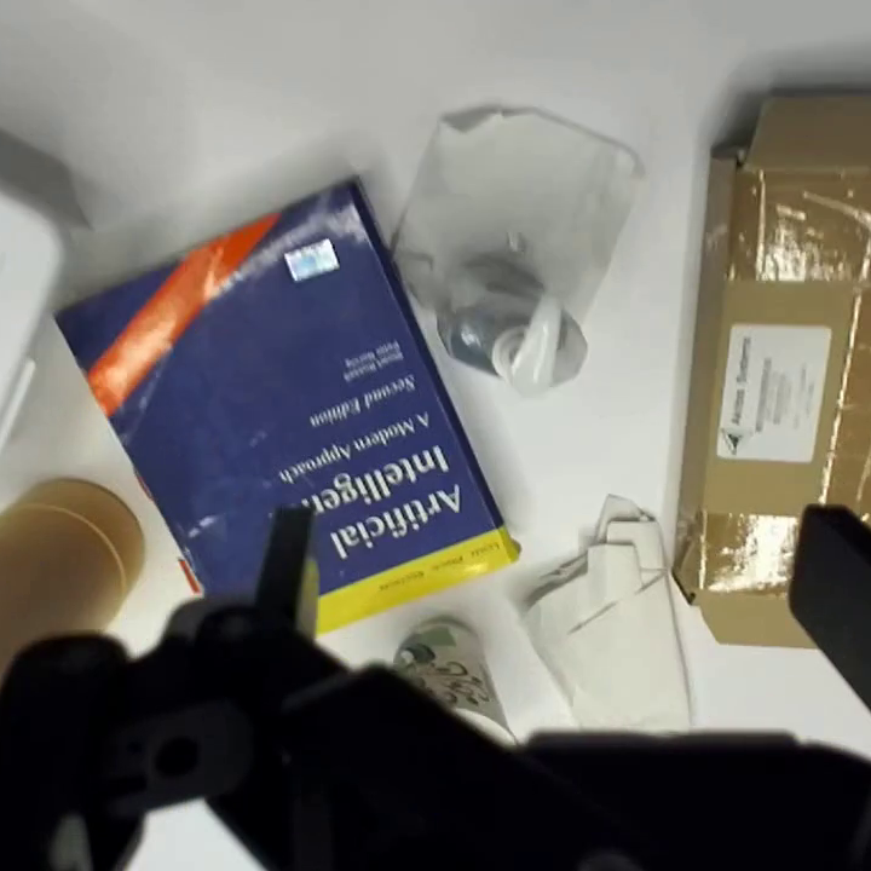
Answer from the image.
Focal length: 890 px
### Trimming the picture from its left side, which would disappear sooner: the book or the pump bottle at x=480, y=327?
the book

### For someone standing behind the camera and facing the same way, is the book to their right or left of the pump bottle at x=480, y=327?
left

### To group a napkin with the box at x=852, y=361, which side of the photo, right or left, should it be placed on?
right

